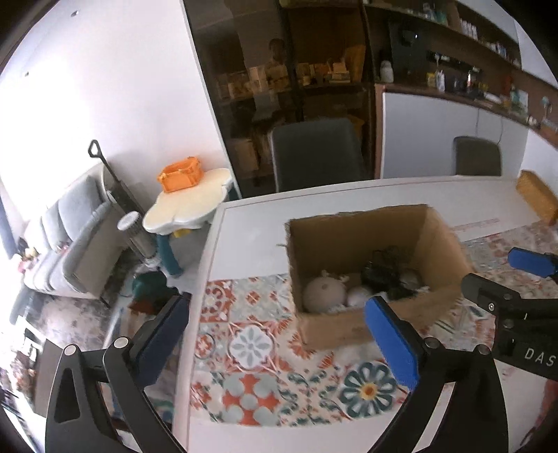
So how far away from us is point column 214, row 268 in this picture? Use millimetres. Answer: ~472 millimetres.
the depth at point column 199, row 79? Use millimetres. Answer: ~1057 millimetres.
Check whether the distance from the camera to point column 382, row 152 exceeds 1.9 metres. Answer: No.
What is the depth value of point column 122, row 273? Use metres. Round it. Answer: ~1.57 metres.
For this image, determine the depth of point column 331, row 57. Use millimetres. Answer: ~863 millimetres.
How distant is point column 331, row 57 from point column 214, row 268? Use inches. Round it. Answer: ~49 inches.
